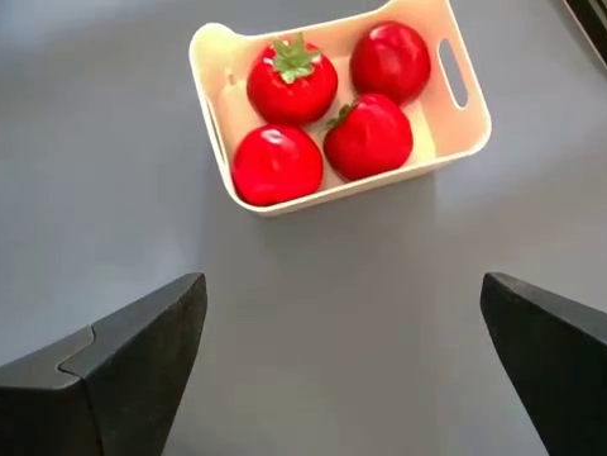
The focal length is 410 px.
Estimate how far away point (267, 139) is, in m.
0.295
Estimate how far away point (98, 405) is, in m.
0.061
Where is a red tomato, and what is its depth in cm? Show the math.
Location: (391, 55)
Opposite edges: (353, 51), (430, 71)
Size in pixels = √((430 - 353)² + (71 - 51)²) = 80 px
Physical size ≈ 6.4 cm
Depth = focal length × physical size / size in pixels = 410 × 6.4 / 80 = 32.8 cm
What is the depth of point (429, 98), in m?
0.342
